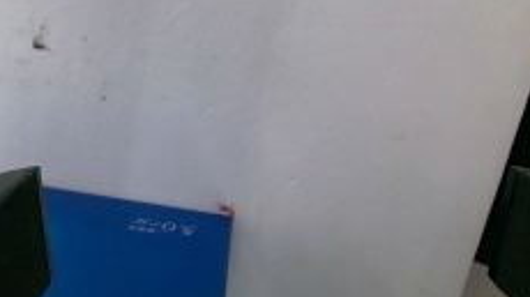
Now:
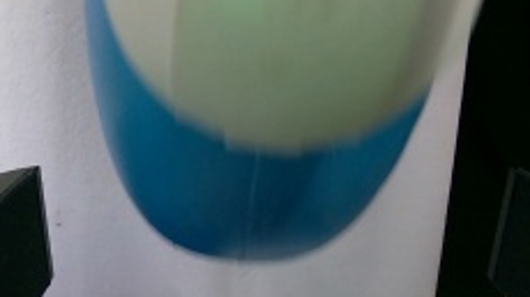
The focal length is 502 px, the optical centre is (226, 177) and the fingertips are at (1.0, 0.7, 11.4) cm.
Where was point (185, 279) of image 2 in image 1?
[226, 176]
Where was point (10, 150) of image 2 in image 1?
[63, 8]
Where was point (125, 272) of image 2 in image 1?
[166, 159]
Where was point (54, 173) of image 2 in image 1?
[105, 40]
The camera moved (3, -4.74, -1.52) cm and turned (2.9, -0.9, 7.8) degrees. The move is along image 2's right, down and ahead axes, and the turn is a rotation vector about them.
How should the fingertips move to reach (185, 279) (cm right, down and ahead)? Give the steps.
In image 1: (226, 176)
Lens distortion: small
With the camera's turn undone = (226, 176) rotated by (-2.9, 0.9, -7.8) degrees = (235, 201)
Shift in y = 201 - 279 = -78 px
Pixels from centre = 201 - 177 = 24 px
Depth = (focal length * move down - pixels from centre * move ahead) / shift = (502 * (-4.74) - 24 * (-1.52)) / (-78) = (-2379.48 - (-36.48)) / (-78) = -2343 / (-78) = 30.0 cm
Right of the camera = (x - centre x) * depth / focal length = (185 - 226) * 30.0 / 502 = -2.5 cm
Down from the camera = (y - centre y) * depth / focal length = (279 - 177) * 30.0 / 502 = 6.1 cm
From the fingertips = (right, down, depth) - fingertips = (-2.5, 6.1, 30.0) - (1.0, 0.7, 11.4) = (-3.5, 5.4, 18.6) cm
Between the fingers? no
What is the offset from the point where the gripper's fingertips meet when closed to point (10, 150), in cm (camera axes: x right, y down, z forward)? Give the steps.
In image 1: (63, 8)
Lens distortion: small
With the camera's turn undone = (63, 8) rotated by (-2.9, 0.9, -7.8) degrees = (55, 59)
Shift in y = 59 - 150 = -91 px
Pixels from centre = 59 - 177 = -118 px
Depth = (focal length * move down - pixels from centre * move ahead) / shift = (502 * (-4.74) - (-118) * (-1.52)) / (-91) = (-2379.48 - 179.36) / (-91) = -2558.84 / (-91) = 28.1 cm
Right of the camera = (x - centre x) * depth / focal length = (10 - 226) * 28.1 / 502 = -12.1 cm
Down from the camera = (y - centre y) * depth / focal length = (150 - 177) * 28.1 / 502 = -1.5 cm
From the fingertips = (right, down, depth) - fingertips = (-12.1, -1.5, 28.1) - (1.0, 0.7, 11.4) = (-13.1, -2.2, 16.7) cm
Between the fingers? no
